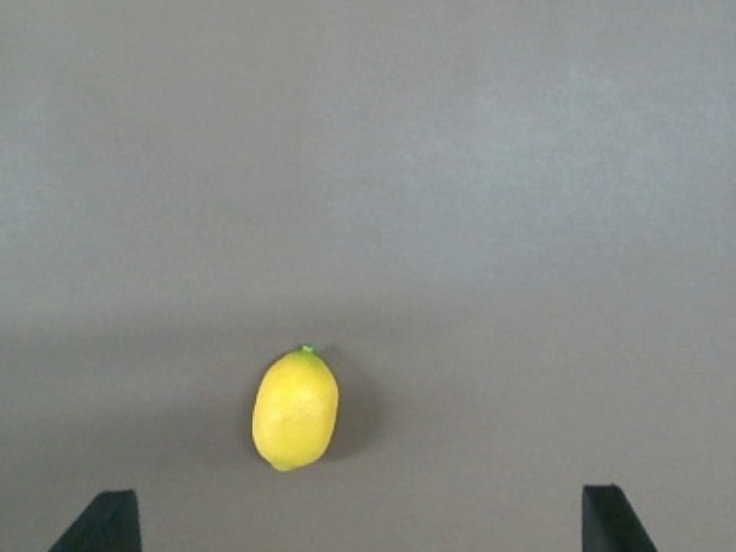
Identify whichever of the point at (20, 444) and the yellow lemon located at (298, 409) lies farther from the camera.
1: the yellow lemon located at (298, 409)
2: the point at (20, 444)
2: the point at (20, 444)

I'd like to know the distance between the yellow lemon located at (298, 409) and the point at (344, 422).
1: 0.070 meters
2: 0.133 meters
1: 0.070 meters

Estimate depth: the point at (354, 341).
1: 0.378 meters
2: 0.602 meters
2: 0.602 meters

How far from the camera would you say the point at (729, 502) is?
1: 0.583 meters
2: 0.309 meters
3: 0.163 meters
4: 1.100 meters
1: 0.583 meters

